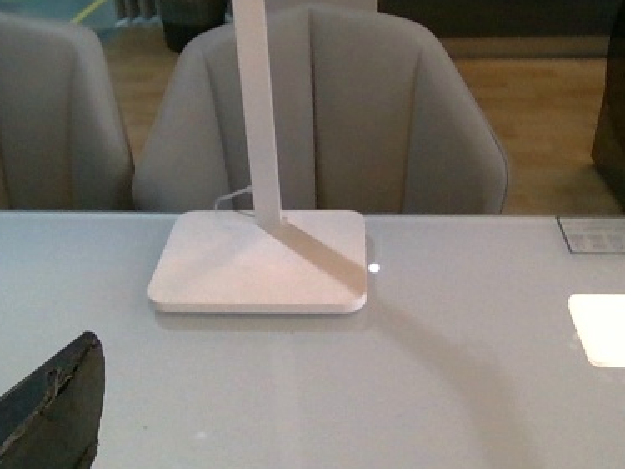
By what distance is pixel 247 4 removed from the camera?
62.1 cm

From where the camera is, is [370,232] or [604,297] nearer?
[604,297]

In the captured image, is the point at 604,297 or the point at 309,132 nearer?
the point at 604,297

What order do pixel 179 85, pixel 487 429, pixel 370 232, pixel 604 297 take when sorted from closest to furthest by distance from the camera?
pixel 487 429 < pixel 604 297 < pixel 370 232 < pixel 179 85

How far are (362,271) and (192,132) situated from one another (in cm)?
34.1

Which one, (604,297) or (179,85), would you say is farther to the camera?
(179,85)

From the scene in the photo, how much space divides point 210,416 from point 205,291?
0.145 meters

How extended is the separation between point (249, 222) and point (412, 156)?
290mm

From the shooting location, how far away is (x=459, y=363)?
0.608 meters

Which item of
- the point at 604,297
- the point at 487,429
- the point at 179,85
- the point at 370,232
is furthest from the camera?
the point at 179,85

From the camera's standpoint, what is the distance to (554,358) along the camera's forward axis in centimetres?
60.8

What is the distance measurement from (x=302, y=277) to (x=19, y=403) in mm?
604

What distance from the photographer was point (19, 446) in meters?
0.076

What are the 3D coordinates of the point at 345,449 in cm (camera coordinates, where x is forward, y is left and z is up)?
(53.4, -2.7, -17.1)

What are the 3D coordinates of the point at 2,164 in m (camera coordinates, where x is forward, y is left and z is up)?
(1.021, 0.477, 0.108)

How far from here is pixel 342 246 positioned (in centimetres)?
72.9

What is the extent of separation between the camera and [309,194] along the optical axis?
0.993 metres

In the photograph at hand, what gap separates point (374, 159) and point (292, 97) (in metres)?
0.147

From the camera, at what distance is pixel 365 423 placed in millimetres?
556

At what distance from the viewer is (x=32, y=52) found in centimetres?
95.7

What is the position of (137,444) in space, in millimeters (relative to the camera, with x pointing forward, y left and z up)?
(544, 141, -170)

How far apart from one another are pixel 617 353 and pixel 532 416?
4.80 inches

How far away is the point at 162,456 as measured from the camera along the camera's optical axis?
1.751ft
